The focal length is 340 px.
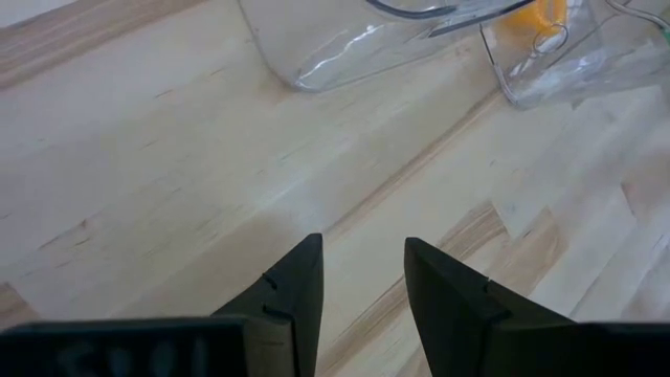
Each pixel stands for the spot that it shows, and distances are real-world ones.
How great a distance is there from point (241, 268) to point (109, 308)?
6.2 cm

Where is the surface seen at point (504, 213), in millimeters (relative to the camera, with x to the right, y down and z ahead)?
(126, 16, 255)

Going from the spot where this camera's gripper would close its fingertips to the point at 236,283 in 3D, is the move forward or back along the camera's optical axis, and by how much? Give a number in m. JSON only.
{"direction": "forward", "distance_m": 0.070}

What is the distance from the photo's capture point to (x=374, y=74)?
0.218 m

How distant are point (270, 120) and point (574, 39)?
0.285 m

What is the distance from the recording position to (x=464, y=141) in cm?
24.4

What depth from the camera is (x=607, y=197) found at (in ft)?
0.999

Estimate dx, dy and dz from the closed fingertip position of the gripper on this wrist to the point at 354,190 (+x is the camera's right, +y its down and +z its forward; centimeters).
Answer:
(0.0, -2.0, 9.9)

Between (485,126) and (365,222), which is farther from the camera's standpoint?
(485,126)

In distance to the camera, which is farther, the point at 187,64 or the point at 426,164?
the point at 426,164

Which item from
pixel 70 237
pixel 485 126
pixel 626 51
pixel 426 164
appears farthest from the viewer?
pixel 626 51

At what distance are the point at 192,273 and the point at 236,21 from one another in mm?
138

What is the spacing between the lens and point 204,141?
177mm

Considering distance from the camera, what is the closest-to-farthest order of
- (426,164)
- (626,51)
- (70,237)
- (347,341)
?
(70,237)
(347,341)
(426,164)
(626,51)

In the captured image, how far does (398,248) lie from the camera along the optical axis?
21.8 cm

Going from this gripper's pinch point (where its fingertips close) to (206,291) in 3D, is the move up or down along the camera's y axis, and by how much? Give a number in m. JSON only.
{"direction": "down", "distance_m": 0.032}

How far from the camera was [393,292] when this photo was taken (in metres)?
0.215

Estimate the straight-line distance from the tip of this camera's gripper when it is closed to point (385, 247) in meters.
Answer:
0.109

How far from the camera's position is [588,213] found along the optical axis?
0.962ft

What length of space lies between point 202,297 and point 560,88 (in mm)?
317

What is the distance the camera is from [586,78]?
0.301 meters

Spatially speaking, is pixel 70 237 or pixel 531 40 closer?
pixel 70 237

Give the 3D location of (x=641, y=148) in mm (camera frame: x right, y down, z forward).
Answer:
(297, -43, 328)

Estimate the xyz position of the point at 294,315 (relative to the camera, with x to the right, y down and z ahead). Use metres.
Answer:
(-0.008, 0.022, 0.061)

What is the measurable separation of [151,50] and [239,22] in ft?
0.160

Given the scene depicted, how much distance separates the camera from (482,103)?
25.2 cm

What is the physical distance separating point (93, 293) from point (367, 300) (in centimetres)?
14.3
